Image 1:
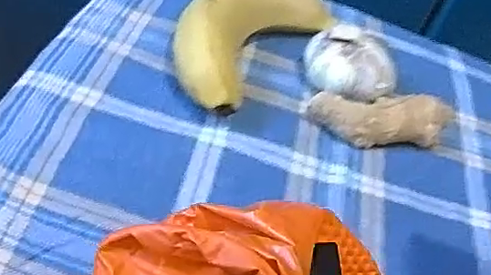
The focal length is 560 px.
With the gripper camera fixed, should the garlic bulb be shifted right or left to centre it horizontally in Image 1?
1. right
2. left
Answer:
2
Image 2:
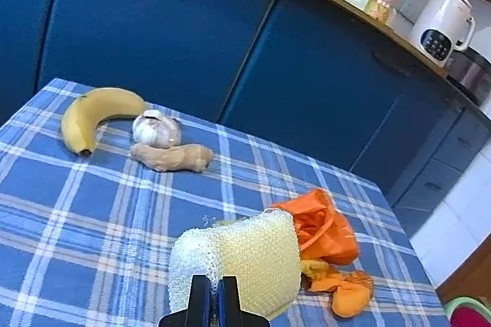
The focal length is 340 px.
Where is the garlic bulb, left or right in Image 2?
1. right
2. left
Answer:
2
